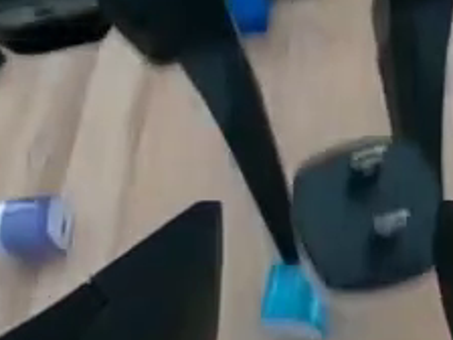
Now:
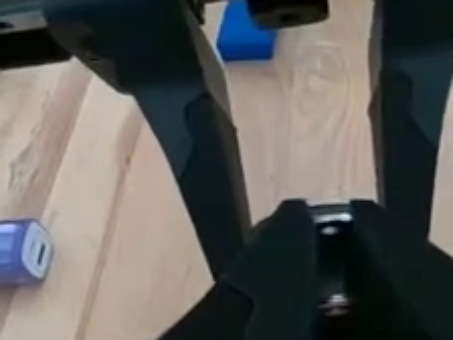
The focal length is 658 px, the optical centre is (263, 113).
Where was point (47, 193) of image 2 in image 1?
[63, 171]
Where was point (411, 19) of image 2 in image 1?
out of view
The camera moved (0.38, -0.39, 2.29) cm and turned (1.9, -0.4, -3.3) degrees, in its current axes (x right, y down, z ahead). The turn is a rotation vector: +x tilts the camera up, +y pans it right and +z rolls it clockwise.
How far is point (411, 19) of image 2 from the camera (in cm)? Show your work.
Match in image 1: out of view, so can't triangulate
Depth by eye ~ 13.4 cm
